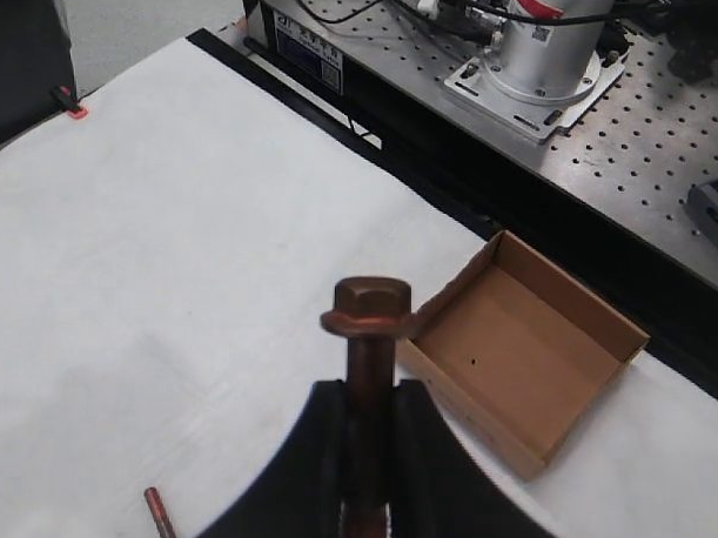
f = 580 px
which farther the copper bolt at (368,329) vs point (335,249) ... point (335,249)
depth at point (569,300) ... 510mm
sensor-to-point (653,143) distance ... 569mm
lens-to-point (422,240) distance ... 575mm
